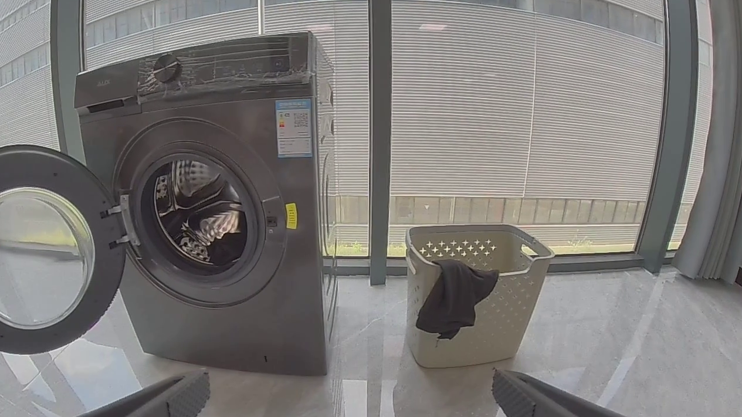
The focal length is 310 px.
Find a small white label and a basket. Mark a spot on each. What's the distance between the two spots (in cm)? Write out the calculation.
Small white label: pixel (293, 115), depth ≈ 55.7 cm
Basket: pixel (485, 246), depth ≈ 93.7 cm
Offset in the image plane ≈ 62.3 cm
Depth offset = 93.7 - 55.7 = 38.0 cm
Distance = √(offset in the image plane² + depth offset²) = √(62.3² + 38.0²) = 73.0 cm
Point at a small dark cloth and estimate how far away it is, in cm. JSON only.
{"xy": [461, 287], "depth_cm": 65.4}
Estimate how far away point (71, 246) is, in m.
0.540
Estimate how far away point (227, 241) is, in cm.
72.3
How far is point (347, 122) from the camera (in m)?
1.194
